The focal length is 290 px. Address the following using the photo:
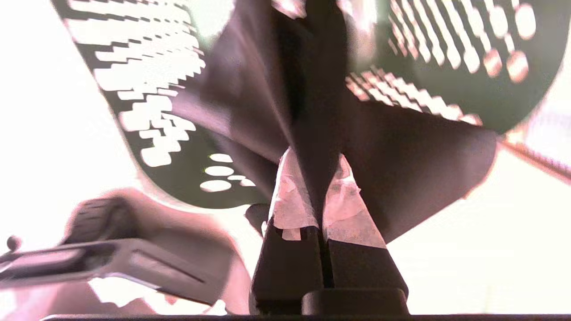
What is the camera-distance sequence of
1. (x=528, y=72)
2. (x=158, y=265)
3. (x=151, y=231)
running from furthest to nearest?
(x=151, y=231)
(x=158, y=265)
(x=528, y=72)

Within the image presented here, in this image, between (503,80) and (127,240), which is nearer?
(503,80)

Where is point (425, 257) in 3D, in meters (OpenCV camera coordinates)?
(0.348, 0.242, 0.727)

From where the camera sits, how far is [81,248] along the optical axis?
0.46 m

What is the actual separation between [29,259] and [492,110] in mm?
641

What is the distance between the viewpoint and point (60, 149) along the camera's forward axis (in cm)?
54.8

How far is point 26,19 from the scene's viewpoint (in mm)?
460

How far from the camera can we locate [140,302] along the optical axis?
416mm

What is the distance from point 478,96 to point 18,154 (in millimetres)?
757

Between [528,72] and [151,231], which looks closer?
[528,72]

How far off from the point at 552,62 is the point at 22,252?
709 mm

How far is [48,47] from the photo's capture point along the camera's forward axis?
0.48 m

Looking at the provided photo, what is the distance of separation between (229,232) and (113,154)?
28.4 centimetres

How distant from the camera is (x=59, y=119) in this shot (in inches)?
20.71

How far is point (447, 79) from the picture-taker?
35.7cm

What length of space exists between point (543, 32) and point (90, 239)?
65.7 cm

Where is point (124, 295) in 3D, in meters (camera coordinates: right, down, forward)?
(-0.229, 0.191, 0.408)

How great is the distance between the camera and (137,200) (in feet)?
1.98

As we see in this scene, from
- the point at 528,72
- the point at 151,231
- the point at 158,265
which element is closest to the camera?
the point at 528,72

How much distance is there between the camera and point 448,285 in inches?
29.75

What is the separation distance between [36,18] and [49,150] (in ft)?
0.76

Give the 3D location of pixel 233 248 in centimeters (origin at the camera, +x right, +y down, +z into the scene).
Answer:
(-12.1, 20.0, 66.0)

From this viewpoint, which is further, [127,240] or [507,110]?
[127,240]
